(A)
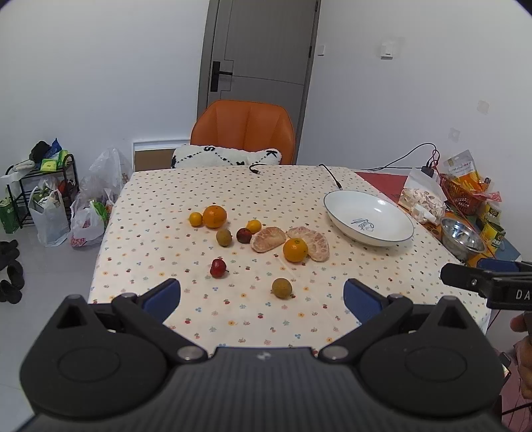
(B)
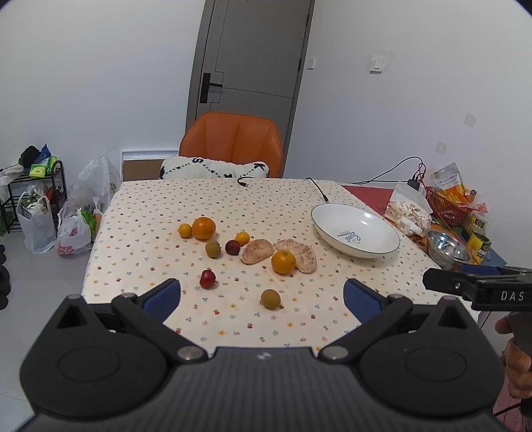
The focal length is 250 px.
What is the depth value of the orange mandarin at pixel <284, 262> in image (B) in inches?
Around 15.0 inches.
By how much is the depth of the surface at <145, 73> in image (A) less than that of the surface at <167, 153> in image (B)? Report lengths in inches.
13.7 inches.
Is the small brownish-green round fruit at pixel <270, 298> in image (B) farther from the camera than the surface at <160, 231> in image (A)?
No.
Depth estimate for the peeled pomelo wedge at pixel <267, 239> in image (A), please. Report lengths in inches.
Around 16.1 inches.
